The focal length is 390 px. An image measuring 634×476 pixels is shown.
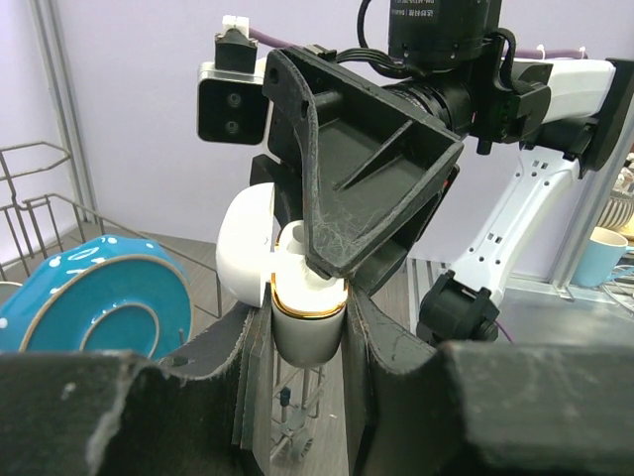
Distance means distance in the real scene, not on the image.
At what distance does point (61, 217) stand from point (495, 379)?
97.1 centimetres

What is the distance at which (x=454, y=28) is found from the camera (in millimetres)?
208

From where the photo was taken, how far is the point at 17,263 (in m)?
0.686

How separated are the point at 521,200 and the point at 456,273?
11.3cm

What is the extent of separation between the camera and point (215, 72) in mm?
219

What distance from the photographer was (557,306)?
2.302 feet

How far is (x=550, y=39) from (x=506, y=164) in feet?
0.665

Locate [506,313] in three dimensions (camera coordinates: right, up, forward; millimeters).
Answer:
(327, -128, 671)

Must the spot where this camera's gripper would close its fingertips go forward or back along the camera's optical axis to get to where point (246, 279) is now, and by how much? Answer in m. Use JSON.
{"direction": "back", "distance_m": 0.046}

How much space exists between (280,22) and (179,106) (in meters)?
0.251

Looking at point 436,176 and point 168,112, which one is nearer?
point 436,176

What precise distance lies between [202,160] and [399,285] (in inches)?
18.23

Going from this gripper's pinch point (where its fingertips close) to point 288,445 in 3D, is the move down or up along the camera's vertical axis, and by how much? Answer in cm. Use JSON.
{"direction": "down", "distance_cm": 20.2}

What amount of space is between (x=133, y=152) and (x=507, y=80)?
75.8cm

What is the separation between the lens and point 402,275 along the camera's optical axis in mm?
760

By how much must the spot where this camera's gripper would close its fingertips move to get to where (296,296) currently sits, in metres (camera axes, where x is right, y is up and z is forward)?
(-0.003, 0.003, -0.041)

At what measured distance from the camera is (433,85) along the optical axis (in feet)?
0.751

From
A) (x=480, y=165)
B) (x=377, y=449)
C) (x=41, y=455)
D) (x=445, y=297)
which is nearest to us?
(x=41, y=455)

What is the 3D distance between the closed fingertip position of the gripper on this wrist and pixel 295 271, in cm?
3.5

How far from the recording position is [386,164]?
155 millimetres

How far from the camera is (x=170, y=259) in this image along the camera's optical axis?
1.290 feet

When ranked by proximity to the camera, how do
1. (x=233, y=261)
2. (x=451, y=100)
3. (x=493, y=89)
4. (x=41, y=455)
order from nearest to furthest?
(x=41, y=455)
(x=233, y=261)
(x=451, y=100)
(x=493, y=89)

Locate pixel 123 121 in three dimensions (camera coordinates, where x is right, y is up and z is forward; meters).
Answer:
(-0.395, 0.240, 0.782)

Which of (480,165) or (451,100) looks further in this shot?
(480,165)

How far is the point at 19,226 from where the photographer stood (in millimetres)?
717

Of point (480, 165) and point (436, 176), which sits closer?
point (436, 176)

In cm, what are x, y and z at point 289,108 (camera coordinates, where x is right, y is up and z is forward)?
(-1.3, 5.9, 17.5)
